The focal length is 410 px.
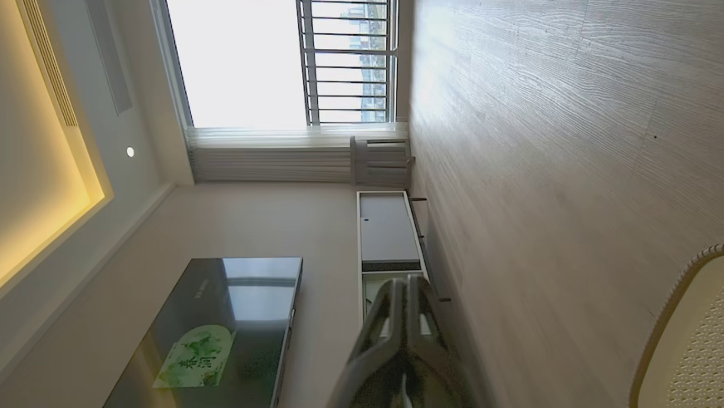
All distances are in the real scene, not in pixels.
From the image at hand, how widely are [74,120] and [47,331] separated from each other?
1468mm

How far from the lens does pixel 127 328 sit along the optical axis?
8.139 ft

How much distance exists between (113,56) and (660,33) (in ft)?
13.900

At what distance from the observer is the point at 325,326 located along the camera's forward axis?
7.713ft

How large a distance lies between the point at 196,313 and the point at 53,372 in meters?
0.749

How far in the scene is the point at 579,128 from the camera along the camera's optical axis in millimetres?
871

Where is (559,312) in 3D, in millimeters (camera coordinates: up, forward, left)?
(-271, 973, -493)

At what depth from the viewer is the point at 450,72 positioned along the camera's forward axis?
2133 mm

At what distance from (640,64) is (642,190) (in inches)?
8.49

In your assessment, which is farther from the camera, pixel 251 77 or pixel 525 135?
pixel 251 77

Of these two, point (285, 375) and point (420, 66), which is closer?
point (285, 375)

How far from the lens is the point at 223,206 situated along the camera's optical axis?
378.2cm

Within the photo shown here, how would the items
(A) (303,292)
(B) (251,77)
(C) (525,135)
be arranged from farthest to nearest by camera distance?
1. (B) (251,77)
2. (A) (303,292)
3. (C) (525,135)

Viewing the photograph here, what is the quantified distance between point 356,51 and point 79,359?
319.2 centimetres

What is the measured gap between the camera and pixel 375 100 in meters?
4.100

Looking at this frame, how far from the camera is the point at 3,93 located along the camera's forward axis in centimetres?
271.7

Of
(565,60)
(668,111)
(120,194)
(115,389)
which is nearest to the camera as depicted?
(668,111)

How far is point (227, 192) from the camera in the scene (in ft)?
13.225

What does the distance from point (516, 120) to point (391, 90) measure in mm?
2767

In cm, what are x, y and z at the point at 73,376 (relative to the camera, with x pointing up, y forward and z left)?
(-89.6, 219.3, 148.8)

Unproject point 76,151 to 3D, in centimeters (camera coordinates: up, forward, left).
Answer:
(37.8, 318.1, 207.1)

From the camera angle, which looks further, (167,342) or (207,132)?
(207,132)

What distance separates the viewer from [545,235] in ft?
3.429
